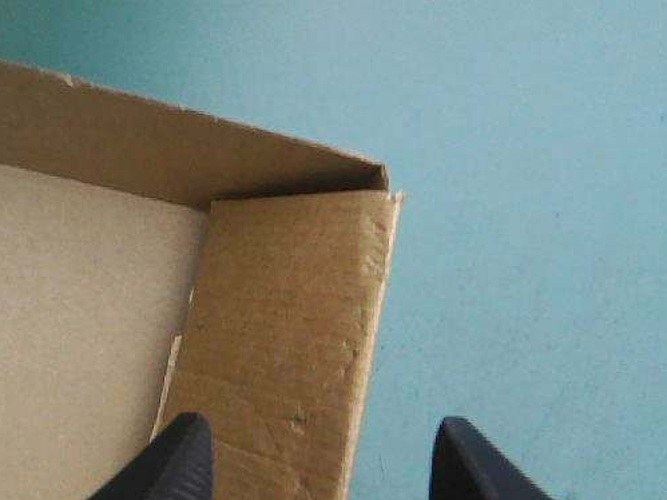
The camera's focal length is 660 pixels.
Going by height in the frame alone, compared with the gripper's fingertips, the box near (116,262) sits higher.
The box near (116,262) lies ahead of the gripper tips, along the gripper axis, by 168 mm.
